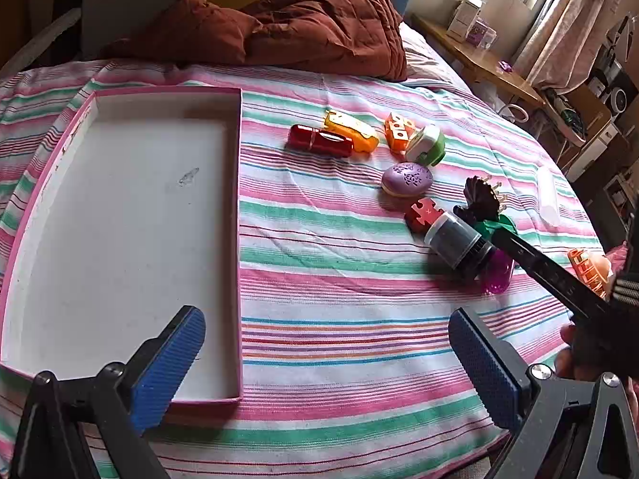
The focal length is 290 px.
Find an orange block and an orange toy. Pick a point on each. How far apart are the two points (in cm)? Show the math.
Orange block: at (398, 132), depth ≈ 36.5 cm
Orange toy: at (353, 130), depth ≈ 32.8 cm
Offset in the image plane ≈ 6.5 cm
Depth offset = 36.5 − 32.8 = 3.7 cm
Distance = √(offset in the image plane² + depth offset²) = √(6.5² + 3.7²) = 7.5 cm
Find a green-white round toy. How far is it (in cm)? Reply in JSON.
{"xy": [429, 146], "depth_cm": 32.8}
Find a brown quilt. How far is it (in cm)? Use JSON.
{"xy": [305, 23], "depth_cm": 38.5}
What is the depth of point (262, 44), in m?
0.366
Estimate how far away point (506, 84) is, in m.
0.861
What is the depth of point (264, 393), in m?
0.165
